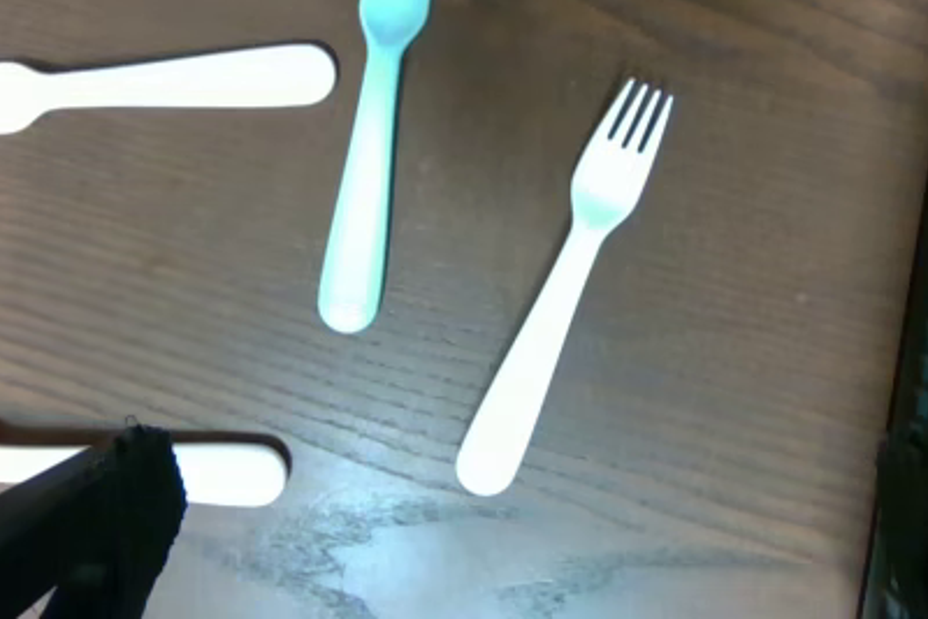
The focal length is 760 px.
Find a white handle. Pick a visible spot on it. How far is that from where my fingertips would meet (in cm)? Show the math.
Where the fingertips would meet: pixel (514, 469), depth ≈ 9.5 cm
White handle: pixel (502, 430), depth ≈ 28.0 cm
Ahead = object depth - fingertip depth = 28.0 - 9.5 = 18.5 cm
Right of the fingertips ≈ -0.6 cm
Down from the fingertips ≈ 5.1 cm
Total distance = √(ahead² + right² + down²) = √(18.5² + (-0.6)² + 5.1²) = 19.2 cm
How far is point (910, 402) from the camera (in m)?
0.276
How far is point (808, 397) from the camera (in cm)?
28.6
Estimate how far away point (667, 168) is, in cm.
28.7
